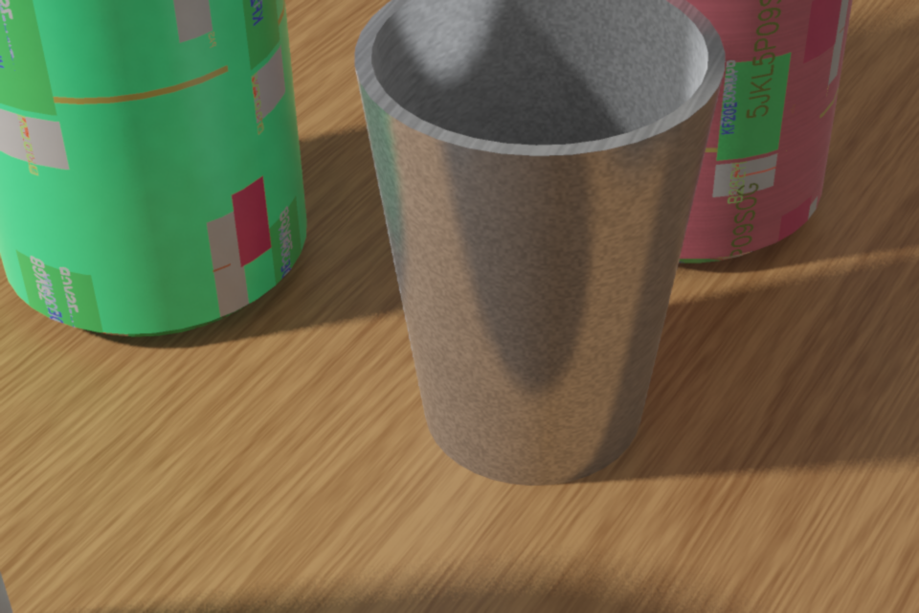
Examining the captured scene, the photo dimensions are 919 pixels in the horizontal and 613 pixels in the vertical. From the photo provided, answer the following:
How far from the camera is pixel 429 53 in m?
0.30

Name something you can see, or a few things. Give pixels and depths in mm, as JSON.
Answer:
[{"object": "cup", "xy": [537, 228], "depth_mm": 269}]

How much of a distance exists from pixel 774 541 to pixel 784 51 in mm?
103

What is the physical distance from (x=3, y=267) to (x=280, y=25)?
97mm

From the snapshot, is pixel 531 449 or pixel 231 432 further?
pixel 231 432

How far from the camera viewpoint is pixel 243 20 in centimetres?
31.8

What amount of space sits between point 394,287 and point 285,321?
27 mm

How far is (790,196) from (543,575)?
0.12 m

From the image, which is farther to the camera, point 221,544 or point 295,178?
point 295,178

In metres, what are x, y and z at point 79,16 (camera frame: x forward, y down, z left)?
(0.299, -0.054, 0.071)

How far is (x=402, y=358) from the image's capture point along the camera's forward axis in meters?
0.35

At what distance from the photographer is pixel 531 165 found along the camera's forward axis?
259mm

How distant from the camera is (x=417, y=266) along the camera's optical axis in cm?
29.0

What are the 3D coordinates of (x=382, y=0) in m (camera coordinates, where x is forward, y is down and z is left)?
(0.474, -0.091, 0.023)

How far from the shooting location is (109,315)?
34.6cm

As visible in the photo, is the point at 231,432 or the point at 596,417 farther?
the point at 231,432

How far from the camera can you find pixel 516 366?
0.967 feet

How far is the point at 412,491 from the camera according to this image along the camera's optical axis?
0.32 meters
